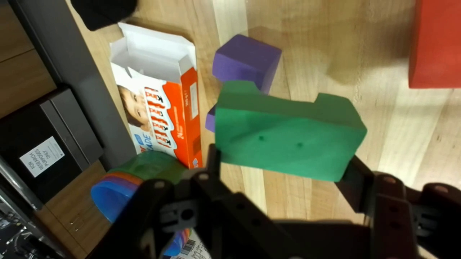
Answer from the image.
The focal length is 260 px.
Query: If the white-and-orange box at (152, 55) had to be moved to sit on the centre marker, should it go left or right?
[A] left
[B] right
Result: [B]
Query: Which way should the camera pan to bring the white-and-orange box at (152, 55) to the centre of the view, right or left?
[A] right
[B] left
Result: [B]
